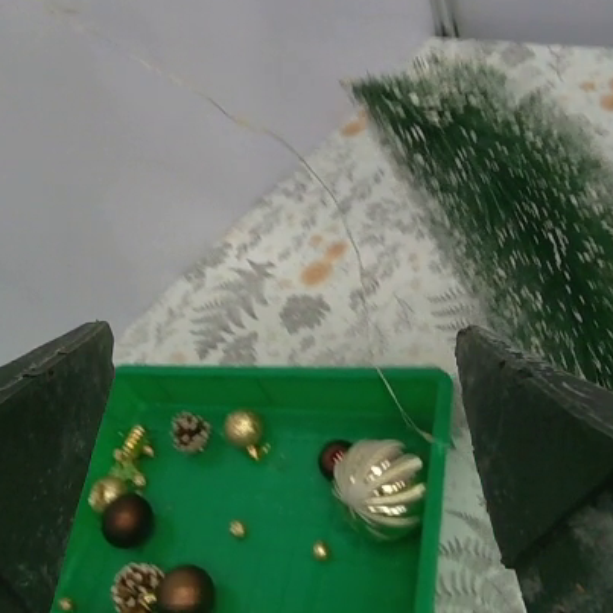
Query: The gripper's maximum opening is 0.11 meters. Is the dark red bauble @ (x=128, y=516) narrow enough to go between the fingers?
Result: Yes.
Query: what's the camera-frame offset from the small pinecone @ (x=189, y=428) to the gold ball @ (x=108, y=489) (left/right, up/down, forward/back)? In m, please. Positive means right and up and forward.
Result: -0.076, -0.055, -0.016
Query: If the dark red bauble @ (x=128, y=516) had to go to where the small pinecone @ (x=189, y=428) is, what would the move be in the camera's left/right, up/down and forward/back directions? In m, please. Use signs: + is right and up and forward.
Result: 0.047, 0.066, 0.053
